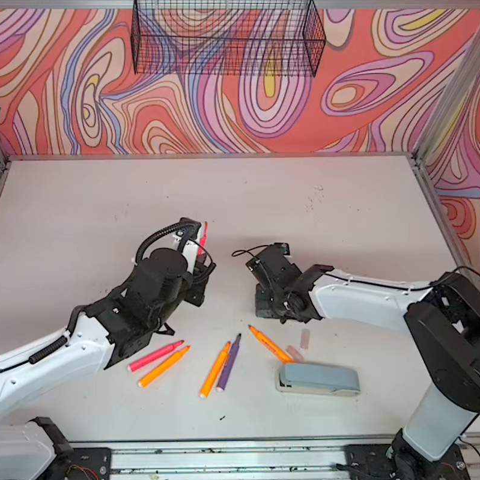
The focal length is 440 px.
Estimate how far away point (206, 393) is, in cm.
82.4
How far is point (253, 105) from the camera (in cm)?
117.5
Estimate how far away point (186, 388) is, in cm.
84.2
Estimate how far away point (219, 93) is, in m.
1.138
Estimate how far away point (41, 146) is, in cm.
124.2
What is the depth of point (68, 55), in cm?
104.6
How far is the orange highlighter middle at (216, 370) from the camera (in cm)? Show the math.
Endpoints: (202, 398), (229, 341)
Real size ≈ 12.0 cm
Size in pixels = √((229 − 202)² + (398 − 341)²) = 63 px
Depth = focal length × real size ÷ size in pixels = 440 × 12.0 ÷ 63 = 83.8 cm
